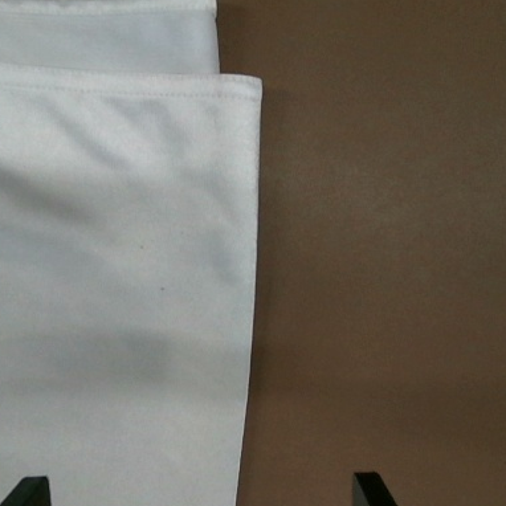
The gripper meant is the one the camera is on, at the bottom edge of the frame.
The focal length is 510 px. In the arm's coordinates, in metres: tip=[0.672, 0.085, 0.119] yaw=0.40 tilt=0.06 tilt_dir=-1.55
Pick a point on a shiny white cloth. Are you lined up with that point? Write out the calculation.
Shiny white cloth: at (32, 232)
Going straight down, the gripper lands at: (219, 367)
Error right in the image ~ -0.098 m
Error up in the image ~ 0.075 m
Image right, in the arm's axes = (cos(yaw), sin(yaw)) = (cos(0.40), sin(0.40)) = (0.921, 0.389)
Image up, in the arm's axes = (-sin(yaw), cos(yaw)) = (-0.389, 0.921)
Move = error right * image right + error up * image up = -0.098 * (0.921, 0.389) + 0.075 * (-0.389, 0.921) = (-0.119, 0.031) m
Target = tip + move = (0.672, 0.085) + (-0.119, 0.031) = (0.553, 0.116) m
Length of the move = sqrt((-0.119)**2 + 0.031**2) = 0.123 m
Lined up (within 0.02 m)? 0.123 >= 0.02, so no
